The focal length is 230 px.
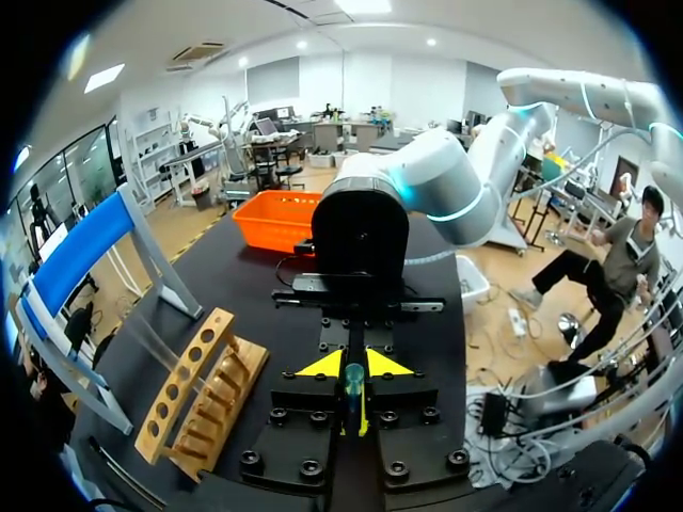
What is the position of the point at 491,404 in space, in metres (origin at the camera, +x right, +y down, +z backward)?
(0.614, 0.610, -0.727)

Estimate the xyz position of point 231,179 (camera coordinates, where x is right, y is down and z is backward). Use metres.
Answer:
(-1.505, -1.084, -2.371)

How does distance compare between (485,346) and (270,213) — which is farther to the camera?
(485,346)

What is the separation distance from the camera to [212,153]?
13.101 feet

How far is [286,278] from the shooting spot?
43.7 cm

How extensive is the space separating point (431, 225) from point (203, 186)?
2964mm

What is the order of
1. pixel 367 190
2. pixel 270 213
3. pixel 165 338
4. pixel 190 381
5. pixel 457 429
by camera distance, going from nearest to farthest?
pixel 367 190
pixel 190 381
pixel 457 429
pixel 165 338
pixel 270 213

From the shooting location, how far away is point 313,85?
390.1cm

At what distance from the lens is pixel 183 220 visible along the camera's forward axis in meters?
2.30

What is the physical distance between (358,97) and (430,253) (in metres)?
5.01

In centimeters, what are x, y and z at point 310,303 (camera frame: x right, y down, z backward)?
(-3.3, 2.8, -17.3)

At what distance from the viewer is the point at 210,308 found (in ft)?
1.22

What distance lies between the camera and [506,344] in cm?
110.4

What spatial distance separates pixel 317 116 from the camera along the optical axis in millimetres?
3528

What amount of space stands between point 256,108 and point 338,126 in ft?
10.03

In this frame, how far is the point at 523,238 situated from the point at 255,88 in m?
6.46

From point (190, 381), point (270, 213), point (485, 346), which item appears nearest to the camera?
point (190, 381)

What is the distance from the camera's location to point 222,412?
0.22 m

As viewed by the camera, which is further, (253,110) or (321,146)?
(253,110)

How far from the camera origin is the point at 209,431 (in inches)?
7.47

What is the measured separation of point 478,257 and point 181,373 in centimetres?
202.7

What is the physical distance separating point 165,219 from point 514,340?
13.331ft

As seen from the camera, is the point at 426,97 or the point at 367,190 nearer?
the point at 367,190
